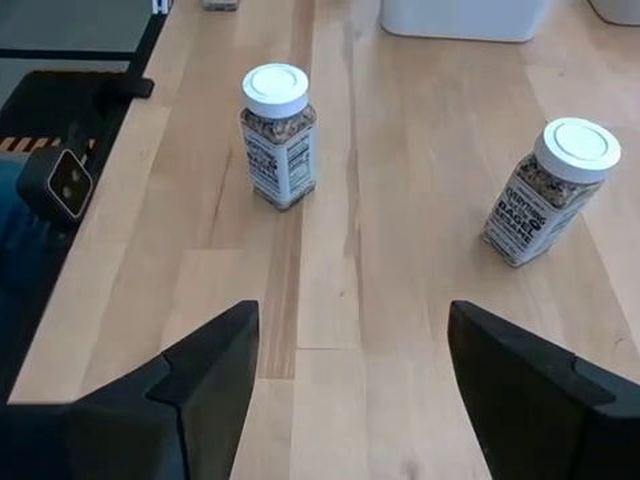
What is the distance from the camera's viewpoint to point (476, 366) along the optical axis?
0.296 feet

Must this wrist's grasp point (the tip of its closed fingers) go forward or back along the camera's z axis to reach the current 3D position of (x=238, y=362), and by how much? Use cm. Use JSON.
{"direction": "back", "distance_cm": 2.7}

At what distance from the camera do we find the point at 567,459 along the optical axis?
64 millimetres

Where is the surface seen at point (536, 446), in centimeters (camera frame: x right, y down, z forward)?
(3.6, 3.4, 7.1)

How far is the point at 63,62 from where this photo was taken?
1.90 metres

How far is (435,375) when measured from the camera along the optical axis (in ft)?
0.94

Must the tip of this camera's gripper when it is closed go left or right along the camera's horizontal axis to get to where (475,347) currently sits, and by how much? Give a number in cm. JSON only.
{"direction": "right", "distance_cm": 2.4}

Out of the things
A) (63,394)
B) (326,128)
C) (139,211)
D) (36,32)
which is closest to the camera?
(63,394)

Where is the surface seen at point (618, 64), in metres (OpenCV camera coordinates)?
(0.331, -0.195, 0.482)

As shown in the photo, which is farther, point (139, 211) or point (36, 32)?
point (36, 32)

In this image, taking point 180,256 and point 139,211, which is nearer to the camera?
point 180,256

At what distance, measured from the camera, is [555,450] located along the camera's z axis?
2.63 inches

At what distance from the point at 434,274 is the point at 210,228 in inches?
7.15

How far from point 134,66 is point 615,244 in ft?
1.65

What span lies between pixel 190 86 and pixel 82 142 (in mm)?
137

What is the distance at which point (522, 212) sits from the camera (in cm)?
29.8

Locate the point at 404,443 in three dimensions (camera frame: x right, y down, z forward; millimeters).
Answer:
(51, 124, 262)

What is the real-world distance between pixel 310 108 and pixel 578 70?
351mm

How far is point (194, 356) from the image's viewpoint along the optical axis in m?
0.07

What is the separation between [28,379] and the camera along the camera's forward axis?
0.28 meters

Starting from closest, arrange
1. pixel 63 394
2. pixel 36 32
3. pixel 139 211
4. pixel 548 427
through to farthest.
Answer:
pixel 548 427 < pixel 63 394 < pixel 139 211 < pixel 36 32

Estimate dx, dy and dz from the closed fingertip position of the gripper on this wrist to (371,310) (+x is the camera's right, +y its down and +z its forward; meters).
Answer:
(0.029, 0.032, 0.203)

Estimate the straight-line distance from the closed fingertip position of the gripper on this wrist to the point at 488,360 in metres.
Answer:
0.04

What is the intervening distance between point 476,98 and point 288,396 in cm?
35.2

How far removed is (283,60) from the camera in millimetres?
482

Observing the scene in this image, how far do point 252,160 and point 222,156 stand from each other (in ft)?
0.24
